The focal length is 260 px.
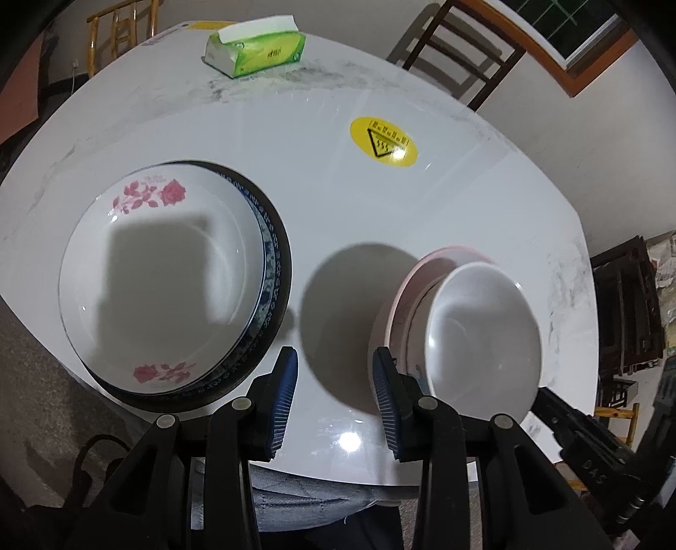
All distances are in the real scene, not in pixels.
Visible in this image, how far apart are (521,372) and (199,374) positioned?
22.1 cm

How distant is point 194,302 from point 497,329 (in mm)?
232

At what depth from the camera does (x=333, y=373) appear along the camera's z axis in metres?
0.200

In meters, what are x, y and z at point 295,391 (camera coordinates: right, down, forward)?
(-0.031, 0.080, 0.187)

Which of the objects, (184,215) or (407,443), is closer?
(407,443)

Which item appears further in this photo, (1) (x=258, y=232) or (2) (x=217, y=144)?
(2) (x=217, y=144)

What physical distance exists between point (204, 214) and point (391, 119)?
0.300m

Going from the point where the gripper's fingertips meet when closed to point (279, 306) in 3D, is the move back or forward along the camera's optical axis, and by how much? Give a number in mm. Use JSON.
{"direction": "forward", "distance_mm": 45}

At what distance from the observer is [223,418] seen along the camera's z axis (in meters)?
0.067

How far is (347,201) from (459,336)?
0.165 metres

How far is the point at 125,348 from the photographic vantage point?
0.453 ft

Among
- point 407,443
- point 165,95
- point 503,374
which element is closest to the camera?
point 407,443

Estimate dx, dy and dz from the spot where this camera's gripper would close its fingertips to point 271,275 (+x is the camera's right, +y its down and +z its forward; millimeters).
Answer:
(-47, -43, 53)

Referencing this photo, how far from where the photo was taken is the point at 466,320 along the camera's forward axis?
182mm

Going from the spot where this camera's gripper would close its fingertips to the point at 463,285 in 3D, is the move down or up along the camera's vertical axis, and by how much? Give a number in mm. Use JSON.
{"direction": "up", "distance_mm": 36}

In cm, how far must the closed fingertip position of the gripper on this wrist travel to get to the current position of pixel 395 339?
3.5

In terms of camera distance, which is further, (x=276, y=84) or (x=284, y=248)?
(x=276, y=84)

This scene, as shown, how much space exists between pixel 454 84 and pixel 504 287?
3.770ft

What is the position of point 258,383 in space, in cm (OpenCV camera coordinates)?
(-2.9, 3.6, 9.0)

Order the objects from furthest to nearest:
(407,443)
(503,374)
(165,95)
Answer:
(165,95) > (503,374) > (407,443)

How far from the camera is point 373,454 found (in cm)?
19.0

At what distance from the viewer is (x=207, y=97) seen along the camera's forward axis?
0.790 feet

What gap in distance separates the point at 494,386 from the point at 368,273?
0.146 meters

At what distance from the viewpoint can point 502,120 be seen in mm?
841

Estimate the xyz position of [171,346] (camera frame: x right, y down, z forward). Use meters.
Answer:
(-0.117, 0.041, 0.154)

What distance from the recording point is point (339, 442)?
185 millimetres

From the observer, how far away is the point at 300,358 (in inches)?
7.71
